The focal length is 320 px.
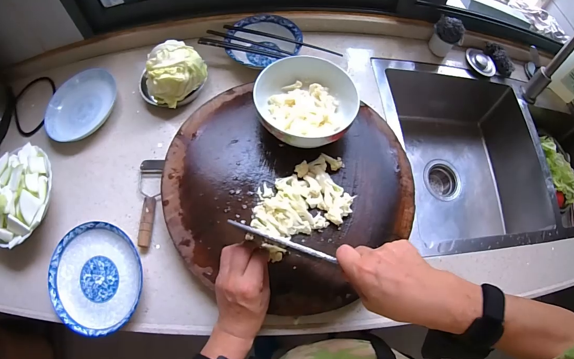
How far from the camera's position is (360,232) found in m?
0.451

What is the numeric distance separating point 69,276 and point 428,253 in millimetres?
602

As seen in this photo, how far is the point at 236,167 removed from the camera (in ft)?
1.572

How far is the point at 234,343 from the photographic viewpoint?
35.6 cm

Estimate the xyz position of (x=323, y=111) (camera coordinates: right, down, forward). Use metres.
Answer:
(0.057, -0.105, 0.486)

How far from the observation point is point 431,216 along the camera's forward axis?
70.8 centimetres

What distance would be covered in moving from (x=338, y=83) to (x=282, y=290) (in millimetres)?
324

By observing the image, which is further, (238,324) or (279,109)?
(279,109)

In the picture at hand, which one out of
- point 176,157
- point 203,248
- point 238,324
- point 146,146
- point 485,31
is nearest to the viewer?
point 238,324

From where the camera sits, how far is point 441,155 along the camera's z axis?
77.4 centimetres

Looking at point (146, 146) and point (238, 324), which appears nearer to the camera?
point (238, 324)

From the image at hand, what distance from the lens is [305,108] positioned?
0.483 metres

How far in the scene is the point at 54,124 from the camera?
0.539 metres

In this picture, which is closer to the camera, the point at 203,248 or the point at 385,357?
the point at 385,357

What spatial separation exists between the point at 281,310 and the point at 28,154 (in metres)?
0.516

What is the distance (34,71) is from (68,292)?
0.552 m

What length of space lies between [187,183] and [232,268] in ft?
0.542

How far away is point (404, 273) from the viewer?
282mm

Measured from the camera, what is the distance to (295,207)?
0.446 meters

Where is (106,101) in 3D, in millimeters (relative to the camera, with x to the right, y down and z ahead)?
(-350, -163, 555)

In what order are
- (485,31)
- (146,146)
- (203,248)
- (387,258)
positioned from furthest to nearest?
(485,31)
(146,146)
(203,248)
(387,258)

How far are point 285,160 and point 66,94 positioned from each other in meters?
0.493

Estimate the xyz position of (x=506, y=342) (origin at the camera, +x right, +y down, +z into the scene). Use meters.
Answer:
(0.213, 0.145, 0.225)
